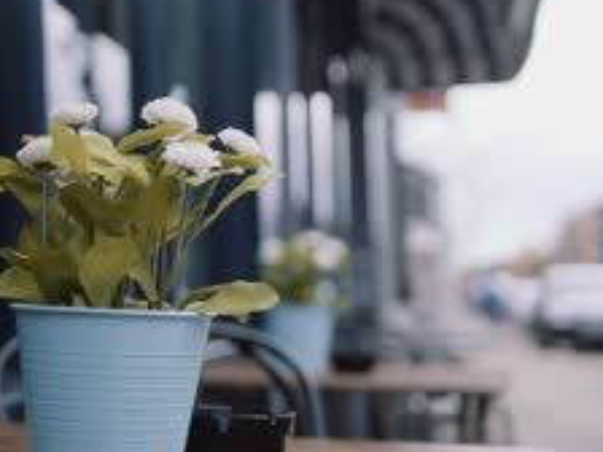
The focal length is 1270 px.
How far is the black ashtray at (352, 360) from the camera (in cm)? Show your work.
Opposite edges: (331, 360), (377, 360)
Real size ~ 14.0 cm
Size in the image = 377 - 331 = 46 px
Distance from the camera = focal length * real size / size in the image = 1270 * 14.0 / 46 = 386.5 cm
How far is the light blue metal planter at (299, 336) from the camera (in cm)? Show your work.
Opposite edges: (312, 304), (312, 379)
Real size ~ 22.5 cm
Size in the image = 379 - 304 = 75 px
Distance from the camera = focal length * real size / size in the image = 1270 * 22.5 / 75 = 381.0 cm
